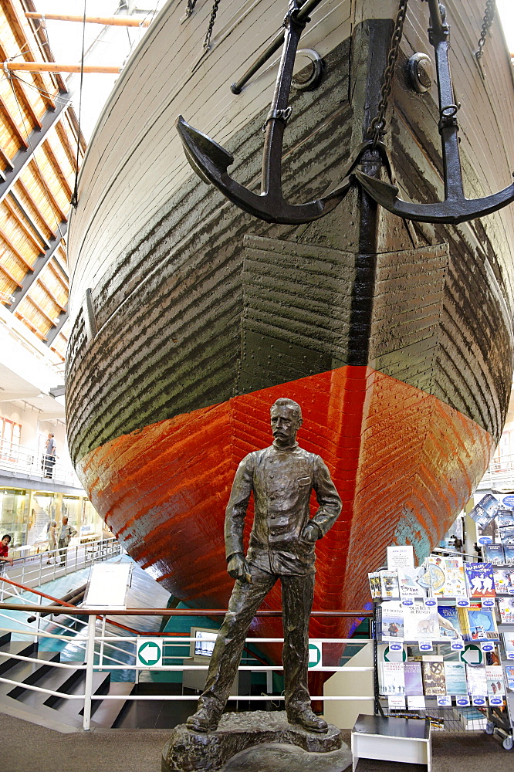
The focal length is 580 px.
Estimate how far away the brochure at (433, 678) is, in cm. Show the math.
Edges: (433, 661), (435, 695)
Physical size ≈ 15.3 cm
Size in pixels = √((435 - 433)² + (695 - 661)²) = 34 px
Distance = focal length × physical size / size in pixels = 580 × 15.3 / 34 = 261.0 cm
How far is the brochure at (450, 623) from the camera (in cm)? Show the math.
Edges: (446, 606), (451, 637)
Physical size ≈ 14.8 cm
Size in pixels = √((451 - 446)² + (637 - 606)²) = 31 px
Distance = focal length × physical size / size in pixels = 580 × 14.8 / 31 = 276.9 cm
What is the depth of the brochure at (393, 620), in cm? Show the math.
Edges: (392, 600), (393, 640)
Physical size ≈ 18.2 cm
Size in pixels = √((393 - 392)² + (640 - 600)²) = 40 px
Distance = focal length × physical size / size in pixels = 580 × 18.2 / 40 = 263.9 cm
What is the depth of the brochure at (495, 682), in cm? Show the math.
Edges: (493, 665), (496, 696)
Physical size ≈ 14.3 cm
Size in pixels = √((496 - 493)² + (696 - 665)²) = 31 px
Distance = focal length × physical size / size in pixels = 580 × 14.3 / 31 = 267.5 cm
